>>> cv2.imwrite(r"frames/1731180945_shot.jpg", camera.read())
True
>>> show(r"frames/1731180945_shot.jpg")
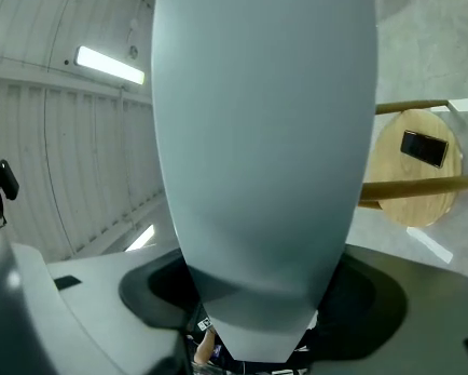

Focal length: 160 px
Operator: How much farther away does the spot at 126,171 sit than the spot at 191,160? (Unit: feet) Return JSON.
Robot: {"value_ft": 7.7}
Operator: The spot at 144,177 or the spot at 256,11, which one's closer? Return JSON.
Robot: {"value": "spot at 256,11"}
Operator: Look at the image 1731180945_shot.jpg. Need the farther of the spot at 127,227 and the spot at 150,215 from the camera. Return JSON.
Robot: {"value": "spot at 150,215"}
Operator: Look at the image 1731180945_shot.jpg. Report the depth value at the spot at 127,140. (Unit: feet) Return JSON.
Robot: {"value_ft": 7.6}
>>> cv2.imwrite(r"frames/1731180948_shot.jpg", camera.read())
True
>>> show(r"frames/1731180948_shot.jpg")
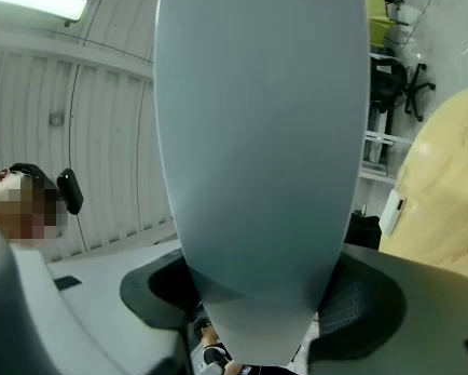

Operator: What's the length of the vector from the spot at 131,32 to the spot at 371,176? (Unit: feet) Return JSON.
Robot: {"value_ft": 10.0}
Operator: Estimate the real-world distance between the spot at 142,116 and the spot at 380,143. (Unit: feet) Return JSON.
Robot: {"value_ft": 11.0}
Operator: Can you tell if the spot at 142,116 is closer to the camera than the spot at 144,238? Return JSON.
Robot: {"value": true}
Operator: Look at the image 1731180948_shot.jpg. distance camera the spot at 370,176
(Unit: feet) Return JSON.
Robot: {"value_ft": 4.8}
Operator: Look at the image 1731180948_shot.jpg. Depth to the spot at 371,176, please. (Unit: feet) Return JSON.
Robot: {"value_ft": 4.8}
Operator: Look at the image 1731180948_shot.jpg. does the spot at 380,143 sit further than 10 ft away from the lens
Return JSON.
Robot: {"value": false}
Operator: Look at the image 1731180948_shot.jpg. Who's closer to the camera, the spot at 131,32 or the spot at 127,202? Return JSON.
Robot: {"value": "spot at 131,32"}
